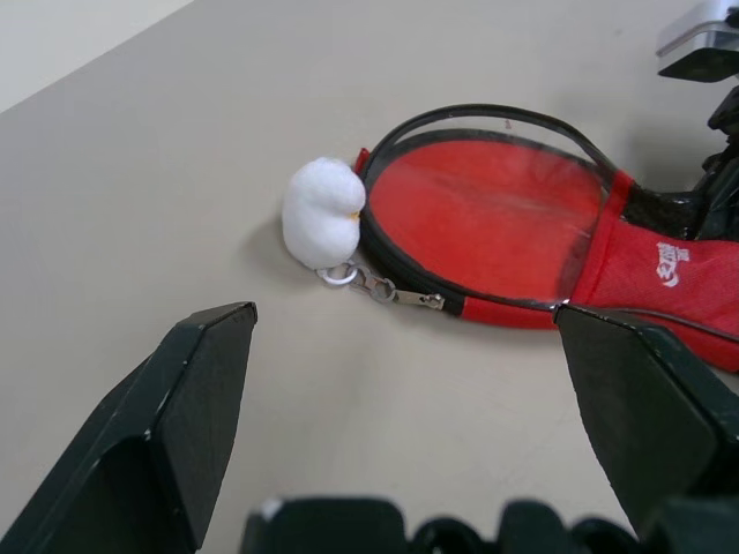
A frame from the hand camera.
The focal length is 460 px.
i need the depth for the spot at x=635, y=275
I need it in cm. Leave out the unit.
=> 22.6
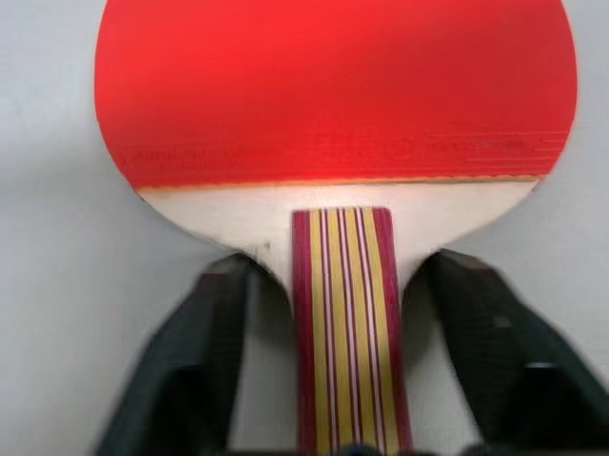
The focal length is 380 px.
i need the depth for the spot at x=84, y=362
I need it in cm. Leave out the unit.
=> 9.8
